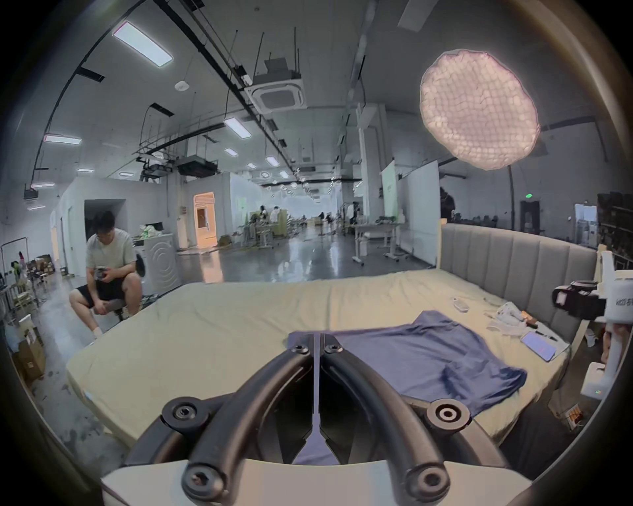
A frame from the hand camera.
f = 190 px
Between the spot at pixel x=427, y=177 and the spot at pixel x=220, y=206, the nearer to the camera turns out to be the spot at pixel x=427, y=177.
The straight-line distance between the spot at pixel x=195, y=185 and the spot at pixel x=400, y=165 is 8.48 metres.
By my estimate, the spot at pixel x=163, y=247 is 2.10 metres from the camera.
The vector from the spot at pixel x=445, y=324 to the spot at pixel x=325, y=179 has a length of 7.75 metres.
Out of the spot at pixel x=445, y=324 and the spot at pixel x=325, y=179, closest to the camera is the spot at pixel x=445, y=324.
Taking depth into account, the spot at pixel x=427, y=177 and the spot at pixel x=163, y=247 are 4.30 metres apart.
The spot at pixel x=400, y=165 has a depth from the camera of 6.82 metres.
